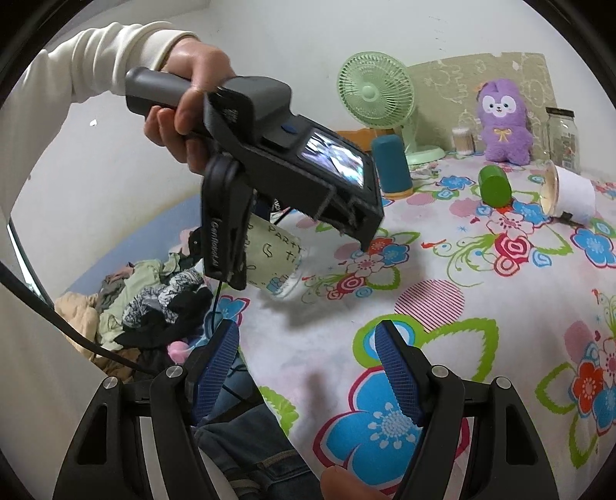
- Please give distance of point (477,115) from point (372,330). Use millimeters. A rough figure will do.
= 652
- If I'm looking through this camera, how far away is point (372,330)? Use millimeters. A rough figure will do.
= 176
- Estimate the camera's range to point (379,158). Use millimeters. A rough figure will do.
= 355
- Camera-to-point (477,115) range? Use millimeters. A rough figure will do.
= 417
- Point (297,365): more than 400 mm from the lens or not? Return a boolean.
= False
